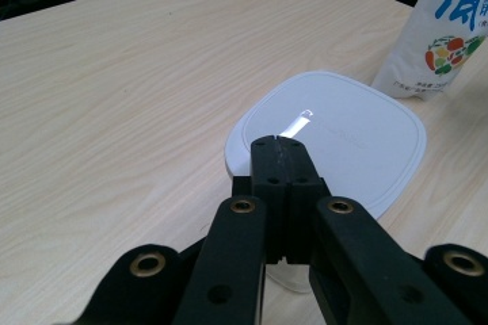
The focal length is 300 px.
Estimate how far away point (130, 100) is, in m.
0.308
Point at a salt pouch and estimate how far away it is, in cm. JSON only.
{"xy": [449, 26], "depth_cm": 25.6}
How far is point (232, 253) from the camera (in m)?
0.060
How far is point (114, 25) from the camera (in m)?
0.398
